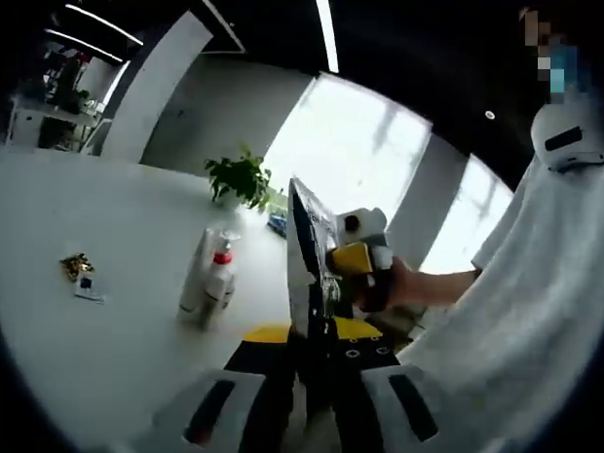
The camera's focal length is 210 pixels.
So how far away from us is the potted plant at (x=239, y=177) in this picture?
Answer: Roughly 100 cm
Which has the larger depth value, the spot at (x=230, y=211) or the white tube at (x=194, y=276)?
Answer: The spot at (x=230, y=211)
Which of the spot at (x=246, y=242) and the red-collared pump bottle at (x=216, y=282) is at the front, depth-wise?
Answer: The red-collared pump bottle at (x=216, y=282)
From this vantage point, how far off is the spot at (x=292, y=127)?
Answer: Roughly 252 cm
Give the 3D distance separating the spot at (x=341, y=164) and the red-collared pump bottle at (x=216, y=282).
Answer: Roughly 243 cm
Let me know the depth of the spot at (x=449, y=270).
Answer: Roughly 222 cm
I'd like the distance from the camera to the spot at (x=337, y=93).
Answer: Roughly 237 cm
